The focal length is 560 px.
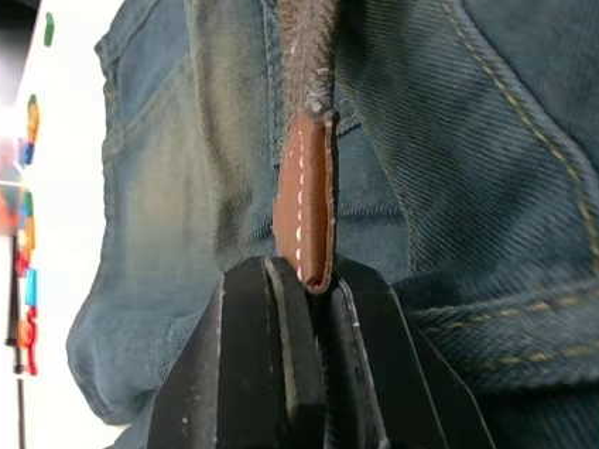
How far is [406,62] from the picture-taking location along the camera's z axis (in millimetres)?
119

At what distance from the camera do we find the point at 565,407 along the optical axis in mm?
72

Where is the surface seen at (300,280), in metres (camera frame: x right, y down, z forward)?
(0.000, 0.008, 0.079)

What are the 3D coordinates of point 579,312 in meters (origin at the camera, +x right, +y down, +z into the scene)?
(0.036, 0.011, 0.073)

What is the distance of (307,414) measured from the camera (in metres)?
0.062

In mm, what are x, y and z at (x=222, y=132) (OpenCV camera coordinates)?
(-32, -37, 225)

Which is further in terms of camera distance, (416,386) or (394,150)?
(394,150)

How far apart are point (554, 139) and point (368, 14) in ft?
0.183

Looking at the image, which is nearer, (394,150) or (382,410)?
(382,410)

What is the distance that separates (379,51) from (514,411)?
0.079m

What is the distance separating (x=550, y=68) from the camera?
0.091 metres

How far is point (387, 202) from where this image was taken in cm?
12.0

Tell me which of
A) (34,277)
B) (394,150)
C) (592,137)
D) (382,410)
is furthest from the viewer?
(34,277)

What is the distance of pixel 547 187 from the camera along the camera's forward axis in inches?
3.33

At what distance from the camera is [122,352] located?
265 millimetres

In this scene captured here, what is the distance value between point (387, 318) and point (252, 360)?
0.059 ft

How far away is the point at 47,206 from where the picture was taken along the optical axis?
0.590 m

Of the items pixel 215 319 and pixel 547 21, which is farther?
pixel 547 21

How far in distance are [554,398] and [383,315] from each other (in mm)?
26

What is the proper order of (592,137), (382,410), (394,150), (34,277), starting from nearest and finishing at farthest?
1. (382,410)
2. (592,137)
3. (394,150)
4. (34,277)

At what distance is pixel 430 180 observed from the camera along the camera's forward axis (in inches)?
4.29

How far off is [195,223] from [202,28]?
85 mm

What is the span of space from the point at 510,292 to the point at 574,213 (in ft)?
0.046
